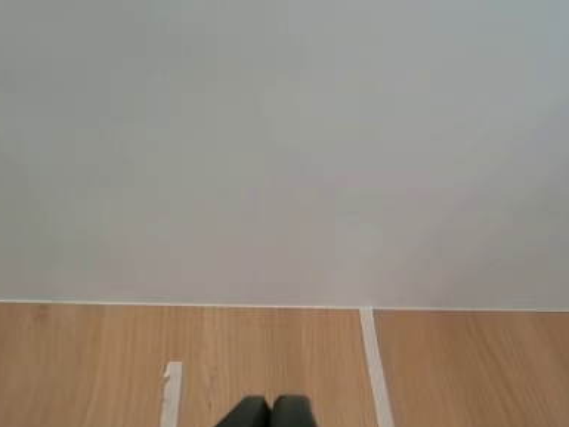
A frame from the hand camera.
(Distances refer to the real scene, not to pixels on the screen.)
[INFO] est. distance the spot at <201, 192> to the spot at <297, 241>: 8.6cm
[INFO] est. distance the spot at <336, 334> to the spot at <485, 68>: 25.4cm
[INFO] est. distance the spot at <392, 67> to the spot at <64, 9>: 18.2cm
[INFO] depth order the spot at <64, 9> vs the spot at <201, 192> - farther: The spot at <201, 192>
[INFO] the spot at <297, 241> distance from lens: 45.2cm
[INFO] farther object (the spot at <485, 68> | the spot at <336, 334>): The spot at <336, 334>
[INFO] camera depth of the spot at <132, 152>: 38.8cm
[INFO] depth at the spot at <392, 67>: 34.5cm
